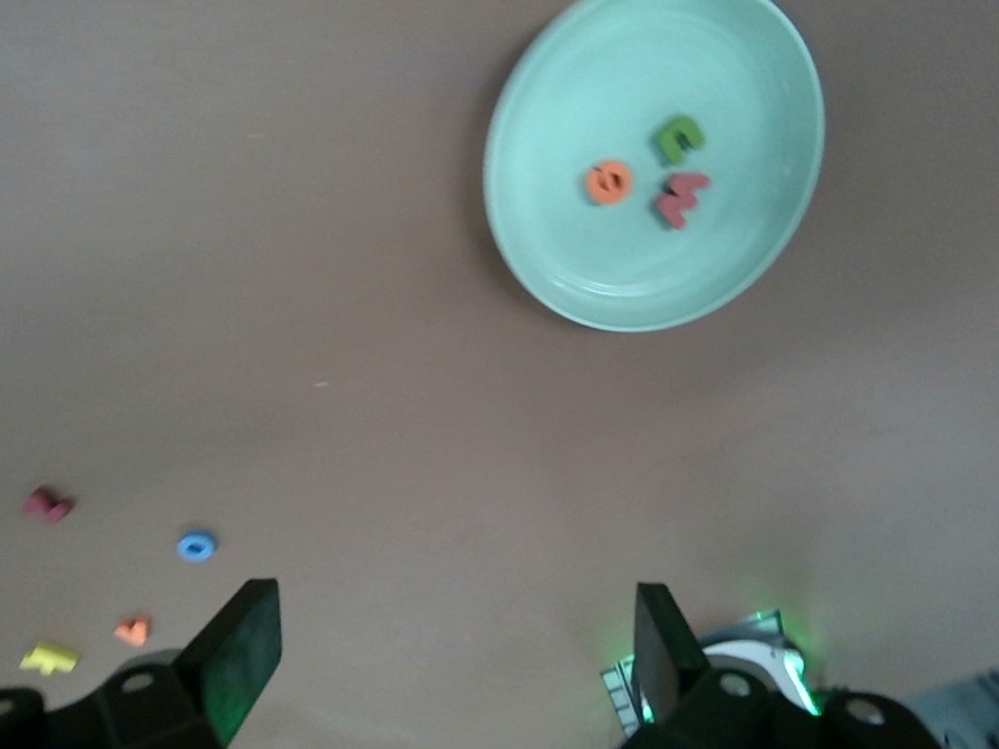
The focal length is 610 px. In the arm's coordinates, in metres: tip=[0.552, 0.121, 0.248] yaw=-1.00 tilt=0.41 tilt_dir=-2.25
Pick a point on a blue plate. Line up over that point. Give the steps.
Blue plate: at (615, 69)
Spot straight below the gripper: (426, 278)
Offset right in the image: about 0.113 m
Offset up in the image: about 0.119 m
Image right, in the arm's axes = (cos(yaw), sin(yaw)) = (cos(-1.00), sin(-1.00)) = (0.540, -0.841)
Image up, in the arm's axes = (-sin(yaw), cos(yaw)) = (0.841, 0.540)
Move = offset right * image right + offset up * image up = 0.113 * (0.540, -0.841) + 0.119 * (0.841, 0.540) = (0.161, -0.031) m
Target = tip + move = (0.552, 0.121) + (0.161, -0.031) = (0.713, 0.090) m
Length of the move = sqrt(0.161^2 + (-0.031)^2) = 0.164 m
Lined up already (within 0.02 m)? 0.164 >= 0.02, so no
